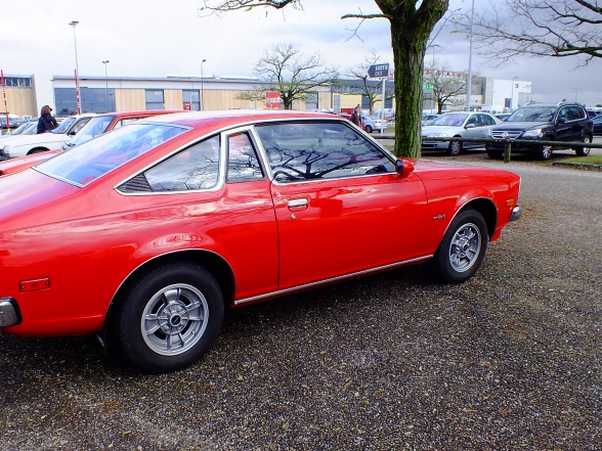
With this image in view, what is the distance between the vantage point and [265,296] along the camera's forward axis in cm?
372

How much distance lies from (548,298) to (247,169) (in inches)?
114

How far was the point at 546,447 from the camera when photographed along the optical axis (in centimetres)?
271

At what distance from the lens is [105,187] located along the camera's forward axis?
312 cm

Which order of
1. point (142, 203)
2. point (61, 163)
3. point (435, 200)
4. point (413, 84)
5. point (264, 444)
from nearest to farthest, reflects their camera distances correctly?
point (264, 444)
point (142, 203)
point (61, 163)
point (435, 200)
point (413, 84)

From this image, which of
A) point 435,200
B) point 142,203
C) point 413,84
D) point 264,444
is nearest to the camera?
point 264,444

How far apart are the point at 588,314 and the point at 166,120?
142 inches

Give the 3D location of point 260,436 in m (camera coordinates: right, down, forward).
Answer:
(-0.21, 1.07, 2.71)

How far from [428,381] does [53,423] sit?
7.04 feet

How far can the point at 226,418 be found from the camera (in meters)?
2.85

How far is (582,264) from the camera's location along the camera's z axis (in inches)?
230

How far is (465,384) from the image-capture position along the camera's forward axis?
3.28 metres

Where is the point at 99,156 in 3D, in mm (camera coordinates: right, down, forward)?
(-1401, -478, 3671)

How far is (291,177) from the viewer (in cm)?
381

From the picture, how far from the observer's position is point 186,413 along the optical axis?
9.47 ft

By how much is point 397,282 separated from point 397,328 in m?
1.06

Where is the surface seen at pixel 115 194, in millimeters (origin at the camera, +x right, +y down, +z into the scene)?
(-1095, -182, 3109)

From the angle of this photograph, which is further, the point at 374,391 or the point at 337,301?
the point at 337,301

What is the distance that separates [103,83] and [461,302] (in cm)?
7839

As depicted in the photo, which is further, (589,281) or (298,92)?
(298,92)

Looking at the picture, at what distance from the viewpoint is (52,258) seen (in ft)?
9.14

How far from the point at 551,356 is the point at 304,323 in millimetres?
1692

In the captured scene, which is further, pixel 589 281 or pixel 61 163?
pixel 589 281
